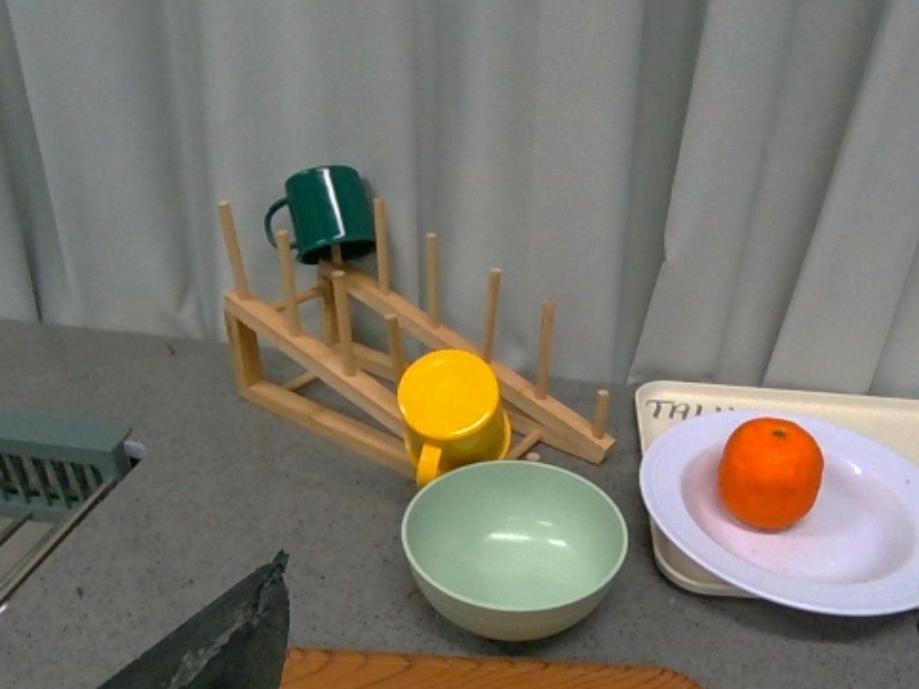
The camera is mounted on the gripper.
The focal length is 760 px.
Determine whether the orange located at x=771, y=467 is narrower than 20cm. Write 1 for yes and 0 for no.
1
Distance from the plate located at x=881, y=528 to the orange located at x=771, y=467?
Roughly 12.1cm in a straight line.
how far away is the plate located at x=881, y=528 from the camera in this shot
Around 57.3cm.
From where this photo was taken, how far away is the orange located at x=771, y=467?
About 52.5cm.
